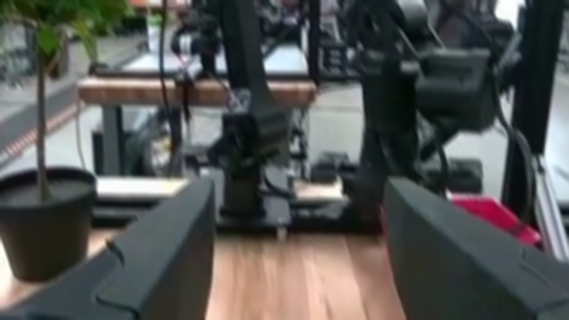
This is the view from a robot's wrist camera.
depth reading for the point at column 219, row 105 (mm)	1735
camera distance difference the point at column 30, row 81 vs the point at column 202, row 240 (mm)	5403
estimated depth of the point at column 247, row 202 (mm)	720
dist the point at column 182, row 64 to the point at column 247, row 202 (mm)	1285
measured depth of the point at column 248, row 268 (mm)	642
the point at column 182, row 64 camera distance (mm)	1898
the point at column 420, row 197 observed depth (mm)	96
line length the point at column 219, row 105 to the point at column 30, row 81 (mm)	4567
